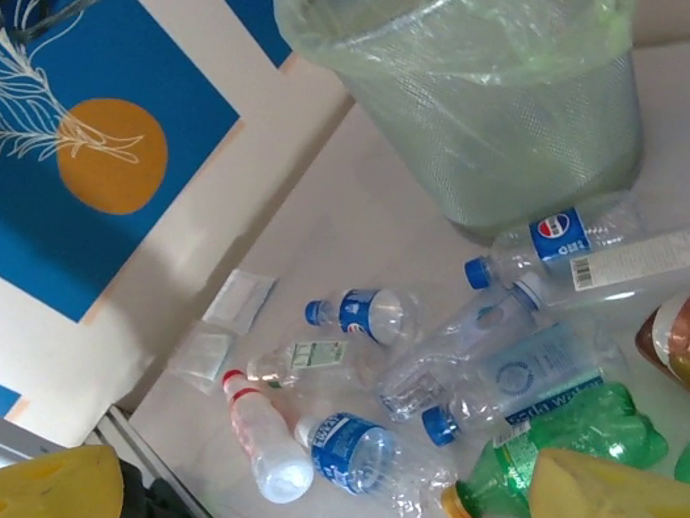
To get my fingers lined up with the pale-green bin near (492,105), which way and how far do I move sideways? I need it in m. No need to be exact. right: 0.13m
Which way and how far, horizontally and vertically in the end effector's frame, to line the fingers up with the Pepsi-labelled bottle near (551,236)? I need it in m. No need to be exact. right: 0.20m, down: 0.09m
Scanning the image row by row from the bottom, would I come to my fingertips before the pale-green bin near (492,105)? yes
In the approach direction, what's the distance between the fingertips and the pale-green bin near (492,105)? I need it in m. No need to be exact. 0.35m
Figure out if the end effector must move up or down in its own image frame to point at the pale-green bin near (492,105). up
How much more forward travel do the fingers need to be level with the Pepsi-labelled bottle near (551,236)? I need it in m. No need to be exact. 0.36m
